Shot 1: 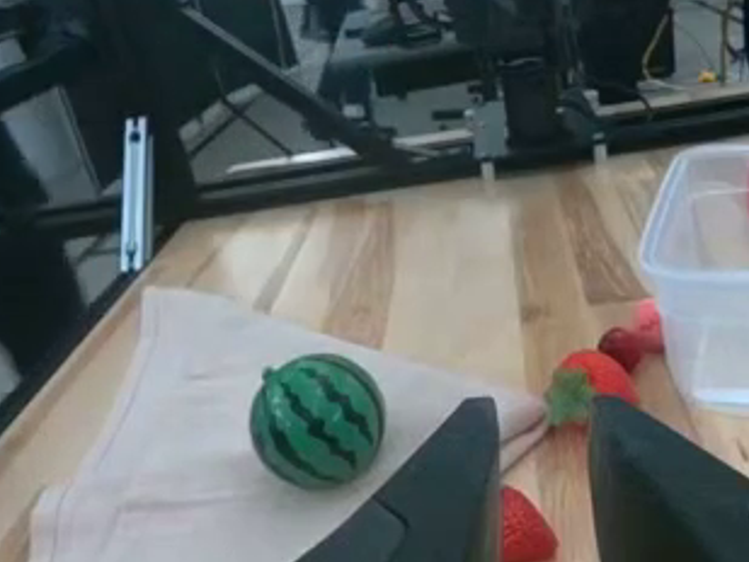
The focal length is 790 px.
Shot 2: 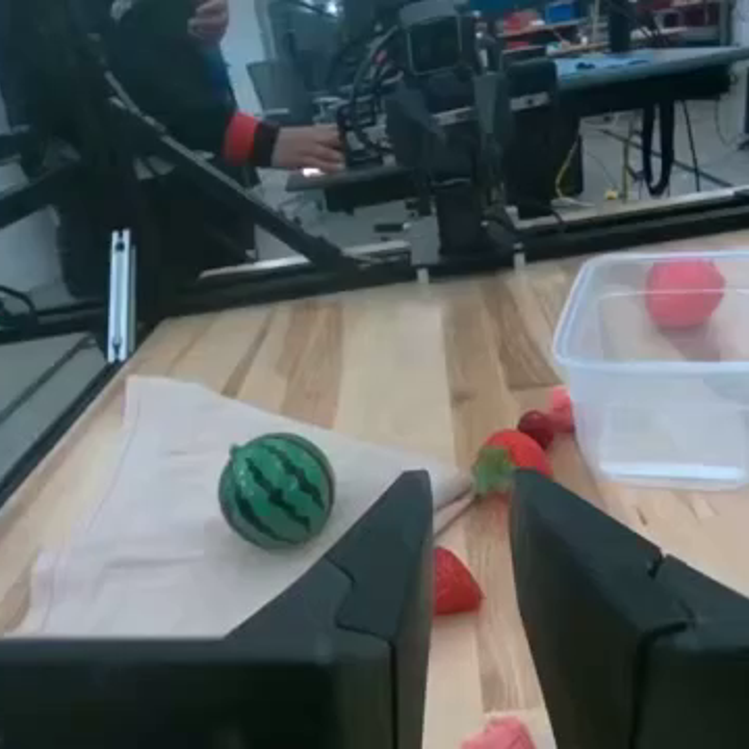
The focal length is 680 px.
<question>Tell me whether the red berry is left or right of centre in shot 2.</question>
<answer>Right</answer>
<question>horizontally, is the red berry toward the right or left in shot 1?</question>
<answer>Right</answer>
